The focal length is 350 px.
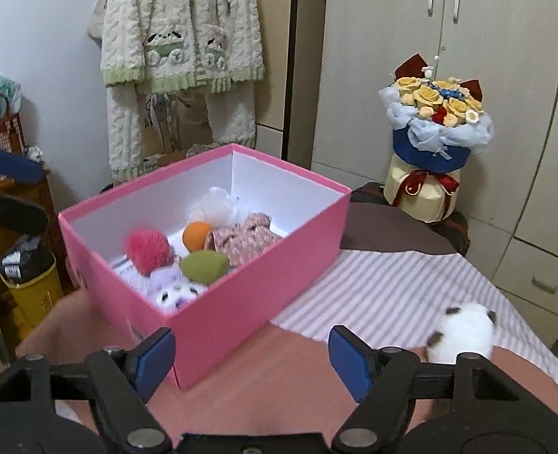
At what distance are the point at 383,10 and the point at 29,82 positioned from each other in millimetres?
1355

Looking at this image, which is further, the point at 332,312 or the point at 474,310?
the point at 332,312

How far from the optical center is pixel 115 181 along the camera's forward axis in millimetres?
1130

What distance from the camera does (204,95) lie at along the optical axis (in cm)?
139.1

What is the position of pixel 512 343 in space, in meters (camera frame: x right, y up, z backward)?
(0.313, -0.144, -0.383)

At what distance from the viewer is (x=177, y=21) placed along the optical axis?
3.040 ft

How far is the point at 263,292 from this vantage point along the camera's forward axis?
13.67 inches

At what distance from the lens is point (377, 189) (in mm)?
1011

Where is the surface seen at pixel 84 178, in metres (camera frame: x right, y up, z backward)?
(-0.942, 0.250, -1.560)

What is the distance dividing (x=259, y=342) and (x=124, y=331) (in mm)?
141

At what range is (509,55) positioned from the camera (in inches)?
28.56

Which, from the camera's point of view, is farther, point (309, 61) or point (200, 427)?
point (309, 61)

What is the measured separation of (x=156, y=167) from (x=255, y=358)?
1.128 metres

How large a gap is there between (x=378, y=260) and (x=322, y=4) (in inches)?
43.36

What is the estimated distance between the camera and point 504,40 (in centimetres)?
71.4

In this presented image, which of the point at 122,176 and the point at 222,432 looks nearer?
the point at 222,432

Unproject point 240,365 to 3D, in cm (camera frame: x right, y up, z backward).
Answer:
(-3.7, -13.7, -33.8)

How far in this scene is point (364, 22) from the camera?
2.969 feet

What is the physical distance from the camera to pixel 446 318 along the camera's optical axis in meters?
0.333

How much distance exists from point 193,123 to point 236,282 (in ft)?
4.486

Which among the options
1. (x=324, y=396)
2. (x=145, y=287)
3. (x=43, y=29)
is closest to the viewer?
(x=324, y=396)

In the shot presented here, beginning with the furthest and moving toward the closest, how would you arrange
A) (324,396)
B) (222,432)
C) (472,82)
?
(472,82)
(324,396)
(222,432)

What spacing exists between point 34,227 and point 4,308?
133.6cm
